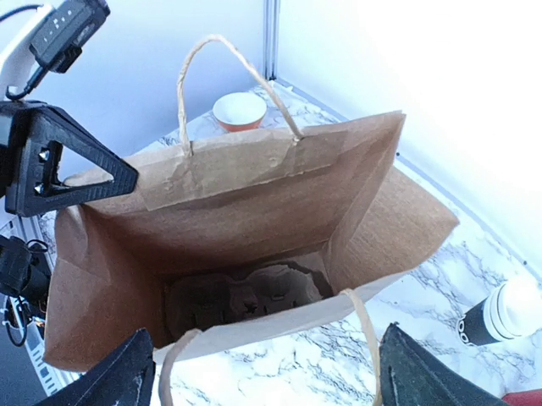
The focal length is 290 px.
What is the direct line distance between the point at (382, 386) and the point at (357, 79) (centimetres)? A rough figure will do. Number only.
66

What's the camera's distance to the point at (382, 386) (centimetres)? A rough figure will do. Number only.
9

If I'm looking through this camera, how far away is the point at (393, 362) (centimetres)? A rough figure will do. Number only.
8

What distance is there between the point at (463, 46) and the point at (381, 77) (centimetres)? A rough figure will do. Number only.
21

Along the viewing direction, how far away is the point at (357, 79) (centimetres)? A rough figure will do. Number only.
62

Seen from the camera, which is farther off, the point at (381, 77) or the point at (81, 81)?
point at (381, 77)

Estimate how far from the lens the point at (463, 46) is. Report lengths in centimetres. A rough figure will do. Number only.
38

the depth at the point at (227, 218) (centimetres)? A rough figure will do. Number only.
27

